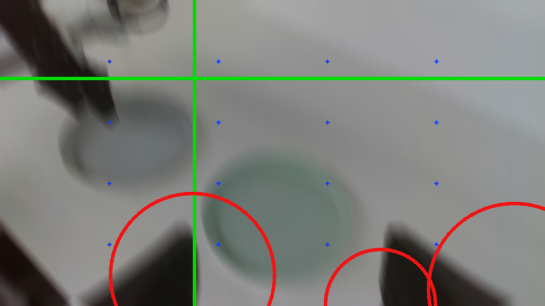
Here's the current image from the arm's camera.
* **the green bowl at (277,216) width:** 19 centimeters.
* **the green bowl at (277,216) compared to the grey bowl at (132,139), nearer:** The green bowl.
